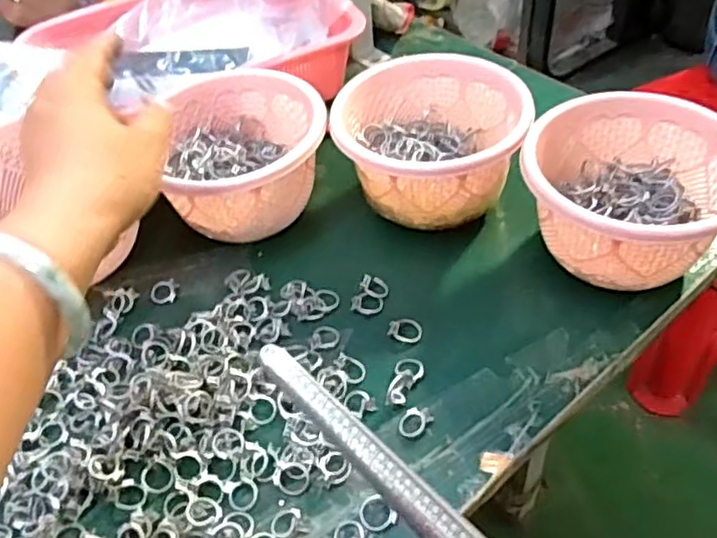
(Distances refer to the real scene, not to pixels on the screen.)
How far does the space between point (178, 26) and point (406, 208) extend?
365 millimetres

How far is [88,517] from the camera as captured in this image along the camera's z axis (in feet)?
1.282

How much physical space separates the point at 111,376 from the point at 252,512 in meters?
0.146

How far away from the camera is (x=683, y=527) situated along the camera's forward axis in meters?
1.036

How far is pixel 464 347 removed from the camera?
44.9cm

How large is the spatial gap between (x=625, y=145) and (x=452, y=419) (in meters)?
0.251

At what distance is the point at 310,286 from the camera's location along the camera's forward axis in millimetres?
490

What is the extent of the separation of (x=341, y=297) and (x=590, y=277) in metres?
0.177

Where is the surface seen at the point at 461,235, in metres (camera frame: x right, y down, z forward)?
(0.081, -0.026, 0.519)

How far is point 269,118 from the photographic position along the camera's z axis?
56.9 centimetres

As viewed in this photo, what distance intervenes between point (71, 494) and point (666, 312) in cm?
39.9

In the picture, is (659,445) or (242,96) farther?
(659,445)

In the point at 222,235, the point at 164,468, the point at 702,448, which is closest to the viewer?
the point at 164,468

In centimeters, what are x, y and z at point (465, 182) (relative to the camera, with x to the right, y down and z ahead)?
(7.7, -6.2, 47.0)

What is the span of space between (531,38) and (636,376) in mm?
1000

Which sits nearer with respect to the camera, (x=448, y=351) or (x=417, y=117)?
(x=448, y=351)

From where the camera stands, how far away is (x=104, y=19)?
68.0 centimetres

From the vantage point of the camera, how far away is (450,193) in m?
0.475

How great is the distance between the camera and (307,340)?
0.460m

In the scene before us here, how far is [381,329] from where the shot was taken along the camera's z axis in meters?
0.465

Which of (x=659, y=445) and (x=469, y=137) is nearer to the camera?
(x=469, y=137)

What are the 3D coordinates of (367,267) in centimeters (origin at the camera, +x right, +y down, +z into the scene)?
(0.7, -0.1, 50.8)

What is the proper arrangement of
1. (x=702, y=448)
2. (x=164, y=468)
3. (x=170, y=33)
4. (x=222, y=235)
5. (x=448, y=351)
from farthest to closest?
(x=702, y=448) → (x=170, y=33) → (x=222, y=235) → (x=448, y=351) → (x=164, y=468)
